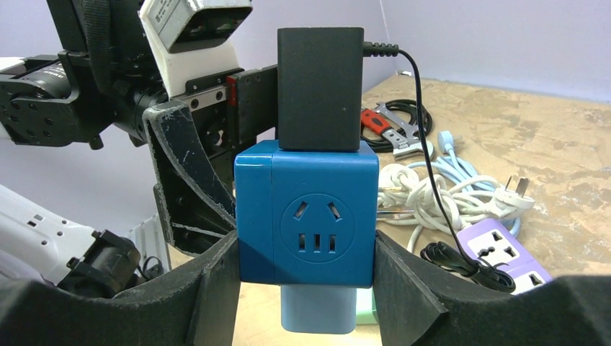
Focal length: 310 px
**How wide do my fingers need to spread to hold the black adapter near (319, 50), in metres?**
~0.033 m

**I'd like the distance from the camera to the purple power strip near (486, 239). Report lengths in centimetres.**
~31.2 cm

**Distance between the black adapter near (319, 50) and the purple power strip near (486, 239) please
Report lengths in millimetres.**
~280 mm

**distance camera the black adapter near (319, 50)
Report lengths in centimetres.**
~12.2 cm

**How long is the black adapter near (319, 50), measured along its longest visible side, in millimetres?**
~48 mm

